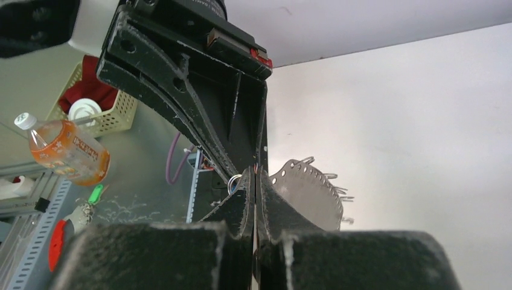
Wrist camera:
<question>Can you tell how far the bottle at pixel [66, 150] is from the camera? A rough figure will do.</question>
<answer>0.52 m</answer>
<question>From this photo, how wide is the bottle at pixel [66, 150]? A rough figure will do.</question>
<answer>0.10 m</answer>
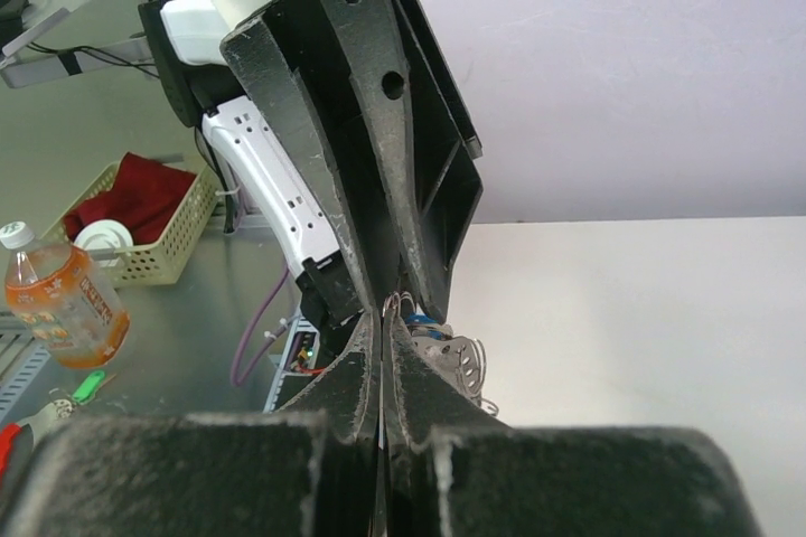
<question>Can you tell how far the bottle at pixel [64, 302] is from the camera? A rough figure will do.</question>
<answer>0.56 m</answer>
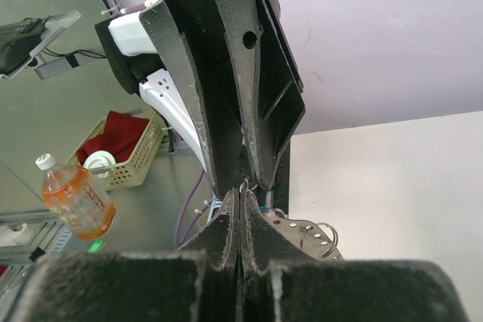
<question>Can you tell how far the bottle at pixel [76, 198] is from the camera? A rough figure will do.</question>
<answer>0.57 m</answer>
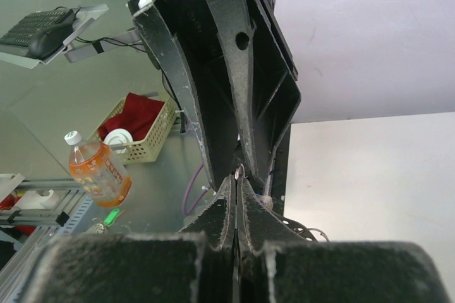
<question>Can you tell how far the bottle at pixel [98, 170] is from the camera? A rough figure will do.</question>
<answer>0.60 m</answer>
